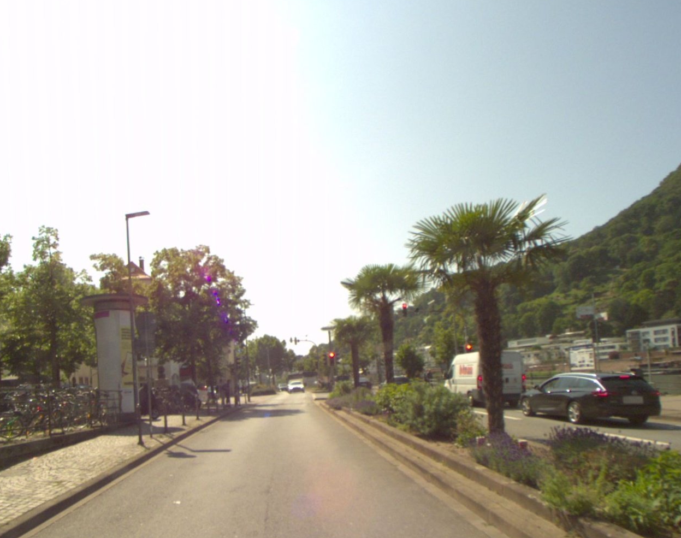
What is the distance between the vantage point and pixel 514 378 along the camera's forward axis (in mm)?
22229

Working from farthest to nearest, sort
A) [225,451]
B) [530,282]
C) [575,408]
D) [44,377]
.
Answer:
[44,377], [575,408], [225,451], [530,282]

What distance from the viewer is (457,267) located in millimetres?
8475

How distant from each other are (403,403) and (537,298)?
192 inches

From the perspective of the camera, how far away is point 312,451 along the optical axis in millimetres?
10634

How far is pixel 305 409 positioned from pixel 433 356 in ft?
64.5

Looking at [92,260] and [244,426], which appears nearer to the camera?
[244,426]

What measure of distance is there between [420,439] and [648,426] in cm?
848

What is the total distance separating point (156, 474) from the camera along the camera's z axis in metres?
7.81

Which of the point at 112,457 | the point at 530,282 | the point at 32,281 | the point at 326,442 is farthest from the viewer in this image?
the point at 32,281

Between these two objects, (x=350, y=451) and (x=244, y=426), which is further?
(x=244, y=426)

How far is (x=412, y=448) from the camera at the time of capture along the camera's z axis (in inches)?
357

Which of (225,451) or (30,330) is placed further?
(30,330)

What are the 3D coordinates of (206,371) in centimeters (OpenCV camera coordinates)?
(-942, 696, 3299)

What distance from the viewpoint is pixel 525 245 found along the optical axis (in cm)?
782

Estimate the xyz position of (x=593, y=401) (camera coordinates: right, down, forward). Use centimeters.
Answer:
(658, 360, 1421)

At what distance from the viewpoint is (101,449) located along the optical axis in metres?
9.96

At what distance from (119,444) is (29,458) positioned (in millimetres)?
2848

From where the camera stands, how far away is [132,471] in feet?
25.8

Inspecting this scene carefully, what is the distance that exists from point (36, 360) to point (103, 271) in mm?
8519

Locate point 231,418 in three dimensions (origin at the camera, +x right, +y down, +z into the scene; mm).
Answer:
(-4537, 6098, 19470)

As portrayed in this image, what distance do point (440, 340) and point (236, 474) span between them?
35810 millimetres

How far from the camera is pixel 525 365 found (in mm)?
22285
